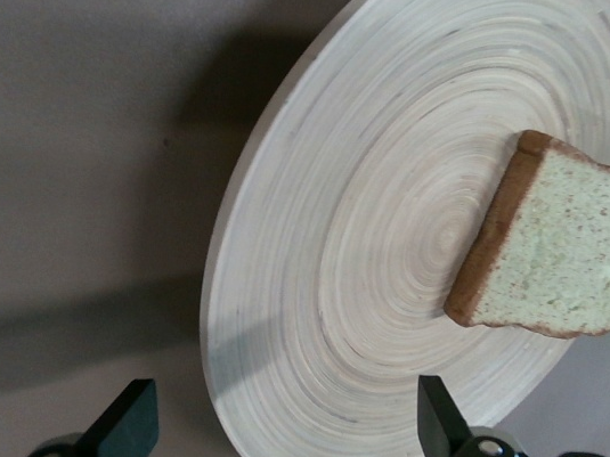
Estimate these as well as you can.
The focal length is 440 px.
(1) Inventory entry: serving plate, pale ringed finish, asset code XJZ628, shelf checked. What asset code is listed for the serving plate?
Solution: XJZ628
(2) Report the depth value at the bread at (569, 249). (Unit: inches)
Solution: About 10.1 in from the camera.
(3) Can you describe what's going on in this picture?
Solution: A slice of bread with a brown crust rests on a large pale plate, partly cut off by the right side of the picture. The plate sits on a plain greyish surface with soft shadows to its left. Two dark gripper fingers poke in along the bottom edge.
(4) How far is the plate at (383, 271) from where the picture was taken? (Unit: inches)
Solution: Roughly 9.0 in.
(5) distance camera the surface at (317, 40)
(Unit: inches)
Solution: I'd say 5.2 in.
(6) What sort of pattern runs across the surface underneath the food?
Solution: Concentric rings, like a spiral
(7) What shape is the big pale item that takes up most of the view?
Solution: Round, like a disc
